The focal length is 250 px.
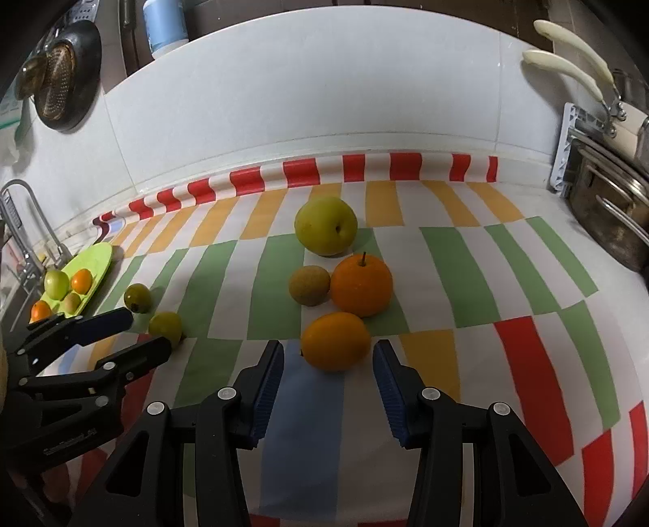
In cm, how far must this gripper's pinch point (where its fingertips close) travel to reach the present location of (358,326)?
1.9

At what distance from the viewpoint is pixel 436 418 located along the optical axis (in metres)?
0.062

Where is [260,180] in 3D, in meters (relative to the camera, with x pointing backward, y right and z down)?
(-0.306, -0.090, -0.131)

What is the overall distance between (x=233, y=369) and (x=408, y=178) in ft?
0.976

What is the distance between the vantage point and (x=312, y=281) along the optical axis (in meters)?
0.162

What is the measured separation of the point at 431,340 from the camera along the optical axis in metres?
0.144

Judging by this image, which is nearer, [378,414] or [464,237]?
[378,414]

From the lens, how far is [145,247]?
0.881 ft

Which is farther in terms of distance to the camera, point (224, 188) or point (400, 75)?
point (224, 188)

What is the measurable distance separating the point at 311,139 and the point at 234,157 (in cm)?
11.1

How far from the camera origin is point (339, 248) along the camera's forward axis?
0.194 metres

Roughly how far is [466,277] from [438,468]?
162mm

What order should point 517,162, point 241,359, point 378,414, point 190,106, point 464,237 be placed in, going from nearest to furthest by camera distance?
point 378,414
point 241,359
point 464,237
point 190,106
point 517,162

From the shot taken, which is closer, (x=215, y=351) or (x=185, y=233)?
(x=215, y=351)

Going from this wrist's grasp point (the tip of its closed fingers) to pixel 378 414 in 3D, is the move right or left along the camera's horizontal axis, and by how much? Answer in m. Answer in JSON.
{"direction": "right", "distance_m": 0.026}

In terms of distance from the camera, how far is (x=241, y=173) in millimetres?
296

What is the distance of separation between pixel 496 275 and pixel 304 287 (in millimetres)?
154

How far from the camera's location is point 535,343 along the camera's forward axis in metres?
0.125

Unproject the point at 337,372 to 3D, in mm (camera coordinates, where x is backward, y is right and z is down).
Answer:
(-137, 6, 54)

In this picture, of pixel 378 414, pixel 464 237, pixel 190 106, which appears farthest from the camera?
pixel 190 106

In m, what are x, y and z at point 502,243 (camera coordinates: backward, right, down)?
(-0.197, 0.168, -0.034)

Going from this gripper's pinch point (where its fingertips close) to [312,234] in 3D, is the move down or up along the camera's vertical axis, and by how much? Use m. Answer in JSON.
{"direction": "up", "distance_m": 0.071}

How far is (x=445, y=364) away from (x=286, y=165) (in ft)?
0.917

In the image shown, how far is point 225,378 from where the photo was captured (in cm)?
13.9

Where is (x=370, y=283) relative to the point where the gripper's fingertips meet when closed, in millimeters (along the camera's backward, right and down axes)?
(-16, 24, -34)

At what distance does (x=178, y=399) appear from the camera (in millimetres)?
128

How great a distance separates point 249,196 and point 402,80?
0.256m
